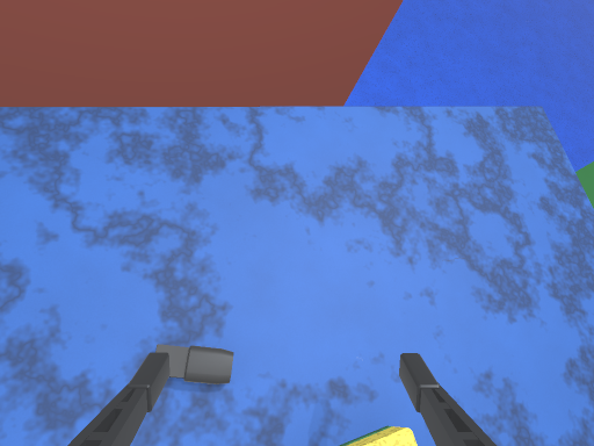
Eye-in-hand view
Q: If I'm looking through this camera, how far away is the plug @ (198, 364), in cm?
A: approx. 19.9 cm
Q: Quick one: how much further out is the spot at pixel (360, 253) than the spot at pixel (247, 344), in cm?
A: approx. 4.0 cm
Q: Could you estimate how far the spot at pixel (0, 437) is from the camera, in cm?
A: approx. 17.8 cm
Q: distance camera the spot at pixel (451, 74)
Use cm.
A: approx. 137.5 cm
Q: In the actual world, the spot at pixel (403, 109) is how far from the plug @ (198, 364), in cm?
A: approx. 23.7 cm
